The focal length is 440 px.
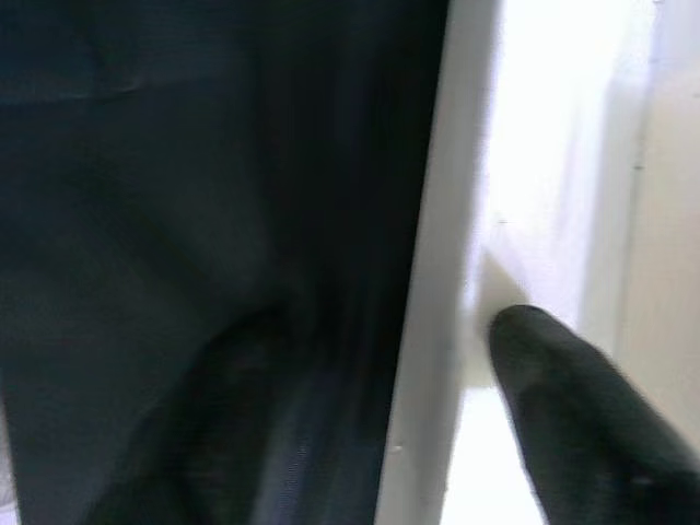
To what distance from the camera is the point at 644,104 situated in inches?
4.57

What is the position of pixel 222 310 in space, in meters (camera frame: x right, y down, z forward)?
(-0.029, 0.012, 0.100)

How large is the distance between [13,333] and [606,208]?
5.59 inches

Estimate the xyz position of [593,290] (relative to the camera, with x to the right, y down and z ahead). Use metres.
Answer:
(0.063, 0.008, 0.115)

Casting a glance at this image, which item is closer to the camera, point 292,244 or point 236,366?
point 236,366

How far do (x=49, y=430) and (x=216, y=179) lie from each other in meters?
0.064

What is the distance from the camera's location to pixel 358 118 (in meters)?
0.103

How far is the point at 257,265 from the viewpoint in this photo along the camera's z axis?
100 mm

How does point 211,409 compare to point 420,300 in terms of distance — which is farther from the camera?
point 420,300

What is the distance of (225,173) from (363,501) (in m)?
0.089

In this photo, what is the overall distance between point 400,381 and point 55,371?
7.8cm

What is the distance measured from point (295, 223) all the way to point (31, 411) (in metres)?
0.069

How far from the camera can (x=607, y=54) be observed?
111mm

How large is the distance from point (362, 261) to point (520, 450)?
51 mm

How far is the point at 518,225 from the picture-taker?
0.103 m

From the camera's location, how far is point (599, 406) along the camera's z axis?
64mm

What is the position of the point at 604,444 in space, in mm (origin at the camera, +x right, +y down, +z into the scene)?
(35, 26, 61)

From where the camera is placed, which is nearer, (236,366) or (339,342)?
(236,366)

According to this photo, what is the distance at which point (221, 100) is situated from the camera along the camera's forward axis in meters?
0.096

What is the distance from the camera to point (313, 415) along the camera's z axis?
4.23 inches

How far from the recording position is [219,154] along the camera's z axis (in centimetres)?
9.7
